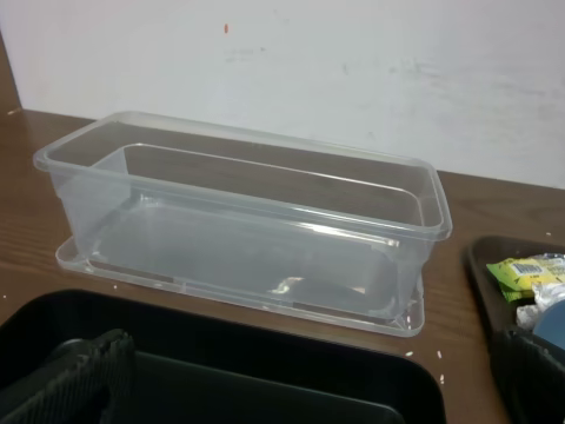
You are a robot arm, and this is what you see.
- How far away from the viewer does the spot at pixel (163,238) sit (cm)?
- approximately 32.4 cm
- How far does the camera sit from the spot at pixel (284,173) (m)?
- approximately 0.396 m
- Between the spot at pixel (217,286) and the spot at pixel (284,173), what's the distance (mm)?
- approximately 133 mm
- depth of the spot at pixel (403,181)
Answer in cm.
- approximately 36.6 cm
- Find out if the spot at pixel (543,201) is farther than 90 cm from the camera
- nope
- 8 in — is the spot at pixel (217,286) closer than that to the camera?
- nope
